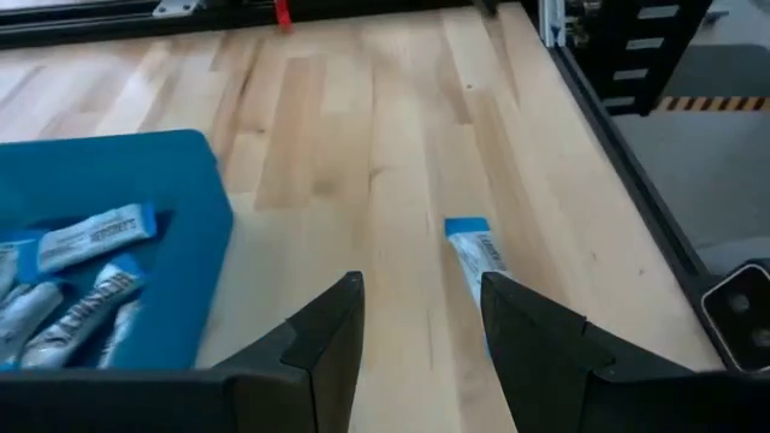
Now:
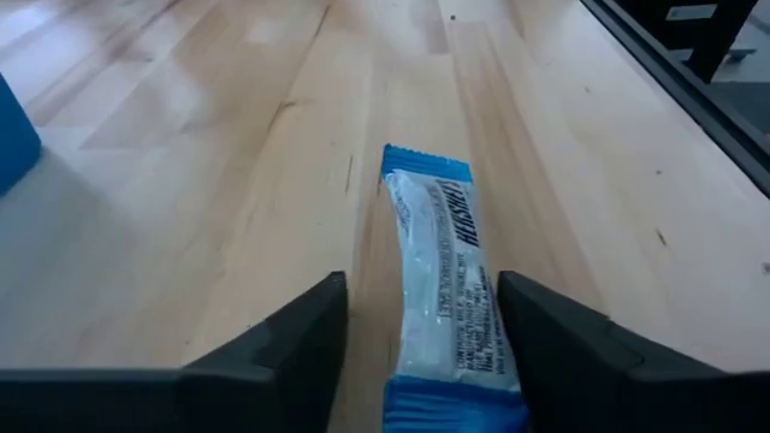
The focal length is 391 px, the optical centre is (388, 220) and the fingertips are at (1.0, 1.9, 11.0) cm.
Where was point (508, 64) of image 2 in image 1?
[510, 132]
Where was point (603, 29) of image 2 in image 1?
[569, 92]
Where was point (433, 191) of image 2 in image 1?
[479, 245]
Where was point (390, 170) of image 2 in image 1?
[453, 232]
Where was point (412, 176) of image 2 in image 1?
[466, 236]
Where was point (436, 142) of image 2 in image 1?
[472, 202]
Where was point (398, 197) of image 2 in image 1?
[467, 253]
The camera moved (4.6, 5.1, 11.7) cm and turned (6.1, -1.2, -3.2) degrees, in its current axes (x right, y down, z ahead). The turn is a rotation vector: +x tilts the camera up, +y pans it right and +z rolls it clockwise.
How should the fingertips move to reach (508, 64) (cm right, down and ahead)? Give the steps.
In image 1: (510, 132)
Lens distortion: small
Corrected for the turn = (510, 132) rotated by (-6.1, 1.2, 3.2) degrees = (520, 181)
Parallax in y = 181 - 64 = 117 px
Pixels from centre = 181 - 220 = -39 px
Depth = (focal length × move down - pixels from centre × move ahead) / parallax = (391 × 5.1 - (-39) × 11.7) / 117 = (1994.1 - (-456.3)) / 117 = 2450.4 / 117 = 20.9 cm
Right of the camera = (x - centre x) × depth / focal length = (508 - 388) × 20.9 / 391 = 6.4 cm
Down from the camera = (y - centre y) × depth / focal length = (64 - 220) × 20.9 / 391 = -8.3 cm
Offset = (right, down, depth) - fingertips = (6.4, -8.3, 20.9) - (1.0, 1.9, 11.0) = (5.4, -10.2, 9.9) cm
Would the fingertips close on that exact spot? no
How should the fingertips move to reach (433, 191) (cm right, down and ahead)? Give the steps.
In image 1: (479, 245)
Lens distortion: small
Corrected for the turn = (479, 245) rotated by (-6.1, 1.2, 3.2) degrees = (486, 293)
Parallax in y = 293 - 191 = 102 px
Pixels from centre = 293 - 220 = 73 px
Depth = (focal length × move down - pixels from centre × move ahead) / parallax = (391 × 5.1 - 73 × 11.7) / 102 = (1994.1 - 854.1) / 102 = 1140 / 102 = 11.2 cm
Right of the camera = (x - centre x) × depth / focal length = (433 - 388) × 11.2 / 391 = 1.3 cm
Down from the camera = (y - centre y) × depth / focal length = (191 - 220) × 11.2 / 391 = -0.8 cm
Offset = (right, down, depth) - fingertips = (1.3, -0.8, 11.2) - (1.0, 1.9, 11.0) = (0.3, -2.7, 0.2) cm
Would the fingertips close on that exact spot? no
